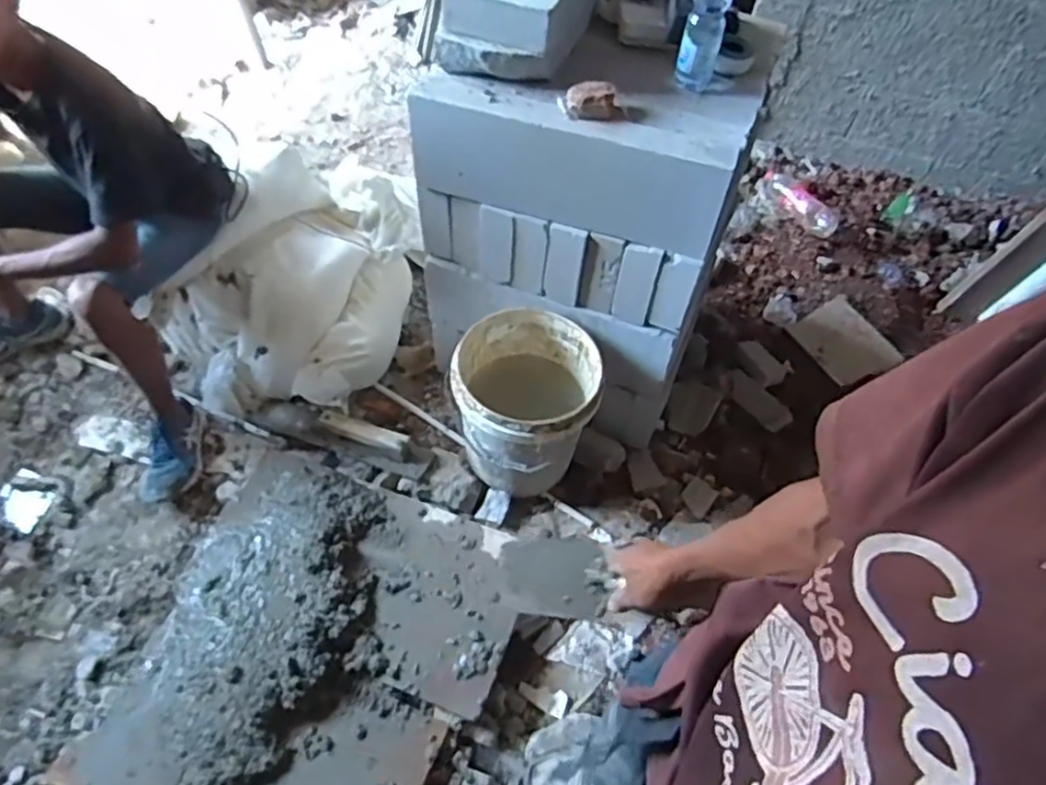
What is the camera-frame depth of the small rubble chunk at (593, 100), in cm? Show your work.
Edges: (558, 102), (616, 101)
Real span parallel to the image plane ≈ 10.2 cm
Apparent span = √((616 - 558)² + (102 - 101)²) = 58 px
Focal length ≈ 680 px
Depth = focal length · real span / apparent span = 680 · 10.2 / 58 = 119.6 cm
